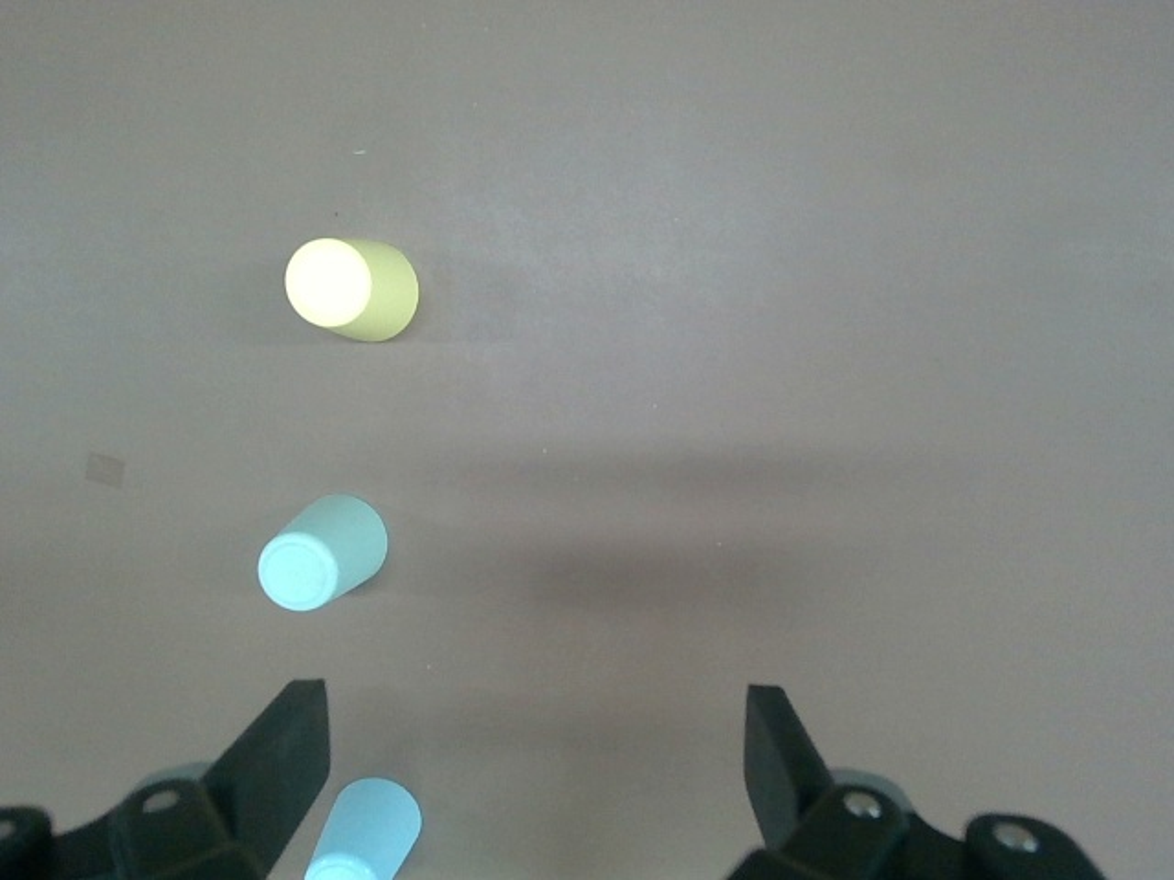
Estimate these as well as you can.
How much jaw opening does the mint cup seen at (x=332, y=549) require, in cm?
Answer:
6 centimeters
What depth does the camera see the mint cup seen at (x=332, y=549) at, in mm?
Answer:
489 millimeters
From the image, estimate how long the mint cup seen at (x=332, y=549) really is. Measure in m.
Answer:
0.10 meters
